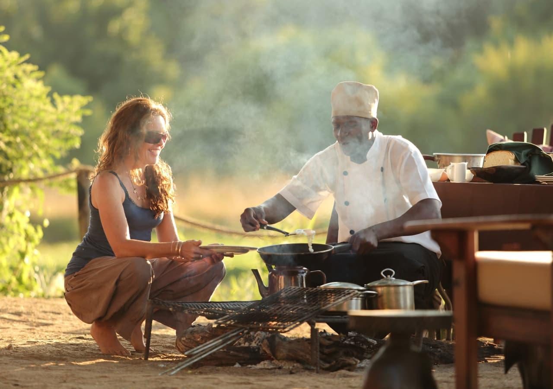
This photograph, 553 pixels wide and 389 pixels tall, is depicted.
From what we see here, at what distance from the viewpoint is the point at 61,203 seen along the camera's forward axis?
37812 millimetres

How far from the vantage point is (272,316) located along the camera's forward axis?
6.80 meters

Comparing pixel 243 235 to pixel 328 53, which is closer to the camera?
pixel 243 235

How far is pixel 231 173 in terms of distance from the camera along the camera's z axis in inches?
1633

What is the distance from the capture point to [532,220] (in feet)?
15.5

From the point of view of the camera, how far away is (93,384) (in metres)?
6.49

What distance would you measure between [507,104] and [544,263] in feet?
81.0

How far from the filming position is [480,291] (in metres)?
5.42

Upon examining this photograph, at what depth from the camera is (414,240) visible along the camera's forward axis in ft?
29.5

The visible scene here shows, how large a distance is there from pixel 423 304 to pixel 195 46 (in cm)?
3241

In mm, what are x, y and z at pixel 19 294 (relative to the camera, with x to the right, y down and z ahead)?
(-2778, 1082, 14930)

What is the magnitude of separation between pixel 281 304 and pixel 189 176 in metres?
32.3

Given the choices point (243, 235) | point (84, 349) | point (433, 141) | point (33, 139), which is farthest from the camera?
point (433, 141)

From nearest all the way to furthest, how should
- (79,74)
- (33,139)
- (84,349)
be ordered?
1. (84,349)
2. (33,139)
3. (79,74)

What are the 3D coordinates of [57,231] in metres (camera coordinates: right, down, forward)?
(-5.85, 0.98, 36.91)

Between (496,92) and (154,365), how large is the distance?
23.0 meters

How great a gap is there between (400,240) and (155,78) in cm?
2813

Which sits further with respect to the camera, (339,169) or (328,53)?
(328,53)

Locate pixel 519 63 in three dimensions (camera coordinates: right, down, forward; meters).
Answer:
(5.14, -2.77, 29.14)

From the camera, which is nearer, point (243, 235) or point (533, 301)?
point (533, 301)

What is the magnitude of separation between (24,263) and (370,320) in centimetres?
1035

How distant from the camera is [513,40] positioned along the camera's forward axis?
2931cm

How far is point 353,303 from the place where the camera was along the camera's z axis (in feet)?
23.9
